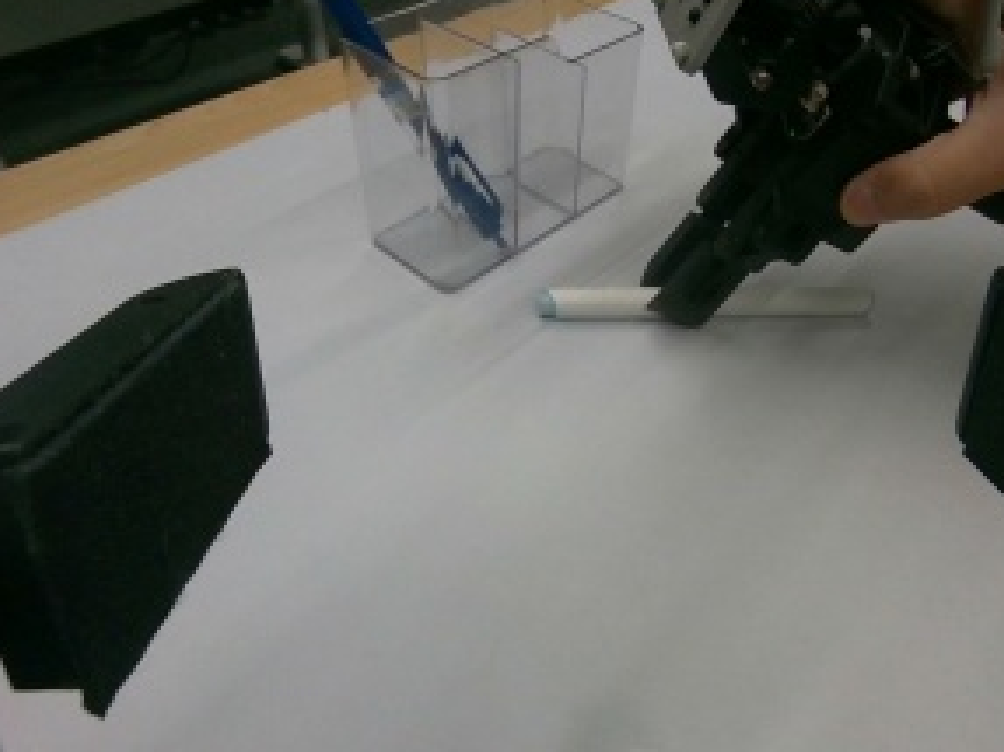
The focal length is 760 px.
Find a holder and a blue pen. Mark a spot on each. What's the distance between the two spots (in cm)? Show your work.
Holder: at (491, 110), depth: about 29.9 cm
Blue pen: at (460, 173), depth: about 30.7 cm
Offset across the image: about 2.7 cm
Depth offset = 30.7 - 29.9 = 0.8 cm
Distance = sqrt(offset across the image^2 + depth offset^2) = sqrt(2.7^2 + 0.8^2) = 2.8 cm
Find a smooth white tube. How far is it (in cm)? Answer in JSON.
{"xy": [568, 306], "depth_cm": 32.5}
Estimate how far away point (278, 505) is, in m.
0.259
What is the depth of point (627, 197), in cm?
40.1
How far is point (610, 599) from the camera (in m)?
0.237
